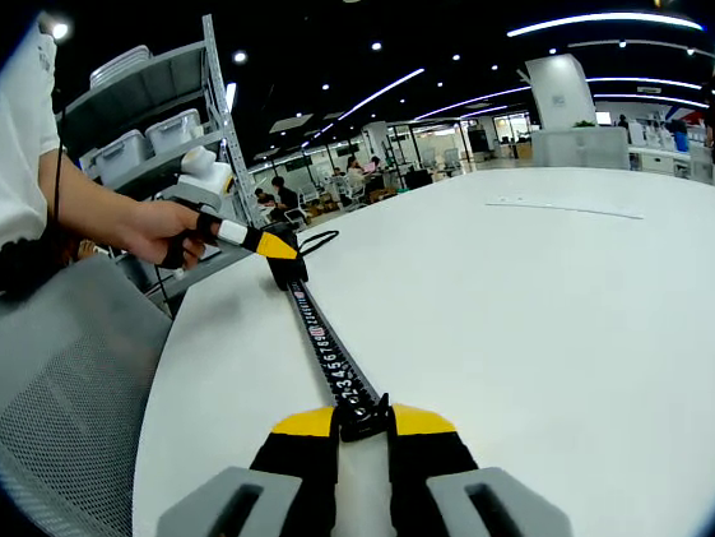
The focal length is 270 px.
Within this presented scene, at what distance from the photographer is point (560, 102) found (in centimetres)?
305.6

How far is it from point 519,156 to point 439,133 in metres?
1.860

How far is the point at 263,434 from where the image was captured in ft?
0.425

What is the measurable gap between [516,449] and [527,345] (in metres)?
0.070

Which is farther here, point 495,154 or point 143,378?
point 495,154

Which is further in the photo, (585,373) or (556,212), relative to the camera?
(556,212)

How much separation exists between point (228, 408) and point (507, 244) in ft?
1.027

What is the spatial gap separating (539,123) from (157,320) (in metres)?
6.041

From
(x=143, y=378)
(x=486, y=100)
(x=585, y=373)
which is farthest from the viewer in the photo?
(x=486, y=100)

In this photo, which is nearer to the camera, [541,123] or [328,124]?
[541,123]

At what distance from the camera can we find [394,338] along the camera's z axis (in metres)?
0.185

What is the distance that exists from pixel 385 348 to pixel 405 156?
5846 mm

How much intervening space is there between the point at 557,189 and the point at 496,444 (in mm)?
566

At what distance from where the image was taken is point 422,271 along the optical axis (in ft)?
0.905

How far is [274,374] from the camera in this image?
183 millimetres

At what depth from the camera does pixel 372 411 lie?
111 mm

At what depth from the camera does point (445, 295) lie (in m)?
0.217

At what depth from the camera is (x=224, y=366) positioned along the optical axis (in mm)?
209

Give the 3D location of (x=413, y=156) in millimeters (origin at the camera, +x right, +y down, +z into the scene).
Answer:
(1190, -2427, 5384)

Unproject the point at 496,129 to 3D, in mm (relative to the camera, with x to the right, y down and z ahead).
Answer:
(3188, -3276, 5079)

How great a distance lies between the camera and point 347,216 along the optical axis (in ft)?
2.485

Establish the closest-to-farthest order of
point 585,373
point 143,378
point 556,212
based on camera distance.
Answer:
point 585,373
point 143,378
point 556,212

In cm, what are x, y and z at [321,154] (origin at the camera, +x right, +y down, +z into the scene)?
(-78.7, -248.5, 551.5)
